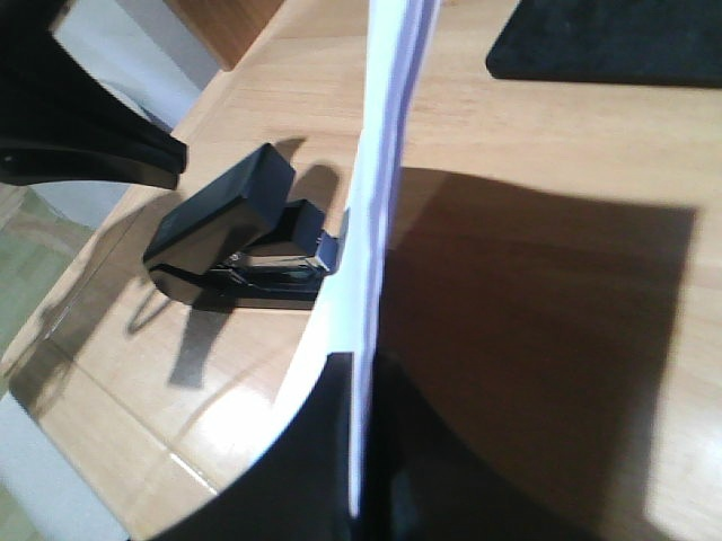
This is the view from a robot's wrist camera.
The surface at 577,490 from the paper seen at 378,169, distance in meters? 0.142 m
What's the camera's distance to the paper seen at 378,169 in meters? 0.114 m
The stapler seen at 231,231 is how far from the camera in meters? 0.243 m
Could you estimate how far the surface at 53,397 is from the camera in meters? 0.368 m
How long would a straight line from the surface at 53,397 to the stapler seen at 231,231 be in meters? 0.217 m
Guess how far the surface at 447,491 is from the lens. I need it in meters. 0.068 m
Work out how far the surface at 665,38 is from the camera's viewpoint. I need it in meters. 0.275 m
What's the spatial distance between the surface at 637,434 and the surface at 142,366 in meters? 0.273 m
